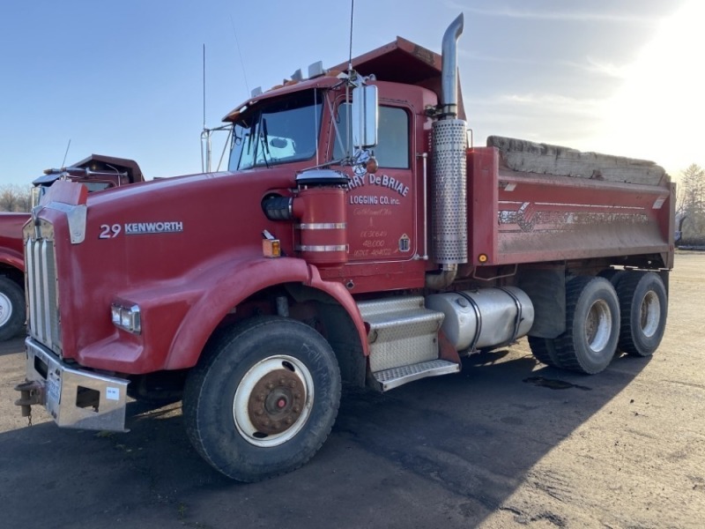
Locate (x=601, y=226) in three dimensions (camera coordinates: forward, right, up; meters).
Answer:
(7.28, 3.21, 0.49)

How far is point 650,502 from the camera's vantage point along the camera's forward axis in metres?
3.60

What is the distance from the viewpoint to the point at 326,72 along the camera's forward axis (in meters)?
5.08

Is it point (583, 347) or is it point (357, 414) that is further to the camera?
point (583, 347)

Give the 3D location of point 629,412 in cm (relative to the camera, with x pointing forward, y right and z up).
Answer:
(538, 265, -141)

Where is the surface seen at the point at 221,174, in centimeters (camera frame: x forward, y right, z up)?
(444, -103, 71)

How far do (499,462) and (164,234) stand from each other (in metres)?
2.94

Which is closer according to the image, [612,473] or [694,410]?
[612,473]

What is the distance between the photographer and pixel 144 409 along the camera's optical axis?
551cm

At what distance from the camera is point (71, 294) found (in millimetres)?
3643

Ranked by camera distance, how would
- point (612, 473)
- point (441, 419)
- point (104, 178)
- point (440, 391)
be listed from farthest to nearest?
point (104, 178) > point (440, 391) > point (441, 419) > point (612, 473)

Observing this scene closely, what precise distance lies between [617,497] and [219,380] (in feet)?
8.83

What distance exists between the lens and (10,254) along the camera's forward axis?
9.20m

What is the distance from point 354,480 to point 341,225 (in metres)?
1.85

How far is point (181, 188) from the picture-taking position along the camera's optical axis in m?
4.04

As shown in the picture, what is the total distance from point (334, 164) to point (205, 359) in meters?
1.84

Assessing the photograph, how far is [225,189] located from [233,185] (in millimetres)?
86

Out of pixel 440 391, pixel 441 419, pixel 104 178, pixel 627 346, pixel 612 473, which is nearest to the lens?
pixel 612 473

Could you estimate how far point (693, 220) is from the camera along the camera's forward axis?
50.8m

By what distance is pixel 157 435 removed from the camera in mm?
4844

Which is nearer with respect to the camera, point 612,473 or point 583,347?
point 612,473

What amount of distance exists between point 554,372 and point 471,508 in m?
3.91

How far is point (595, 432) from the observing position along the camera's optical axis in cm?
483
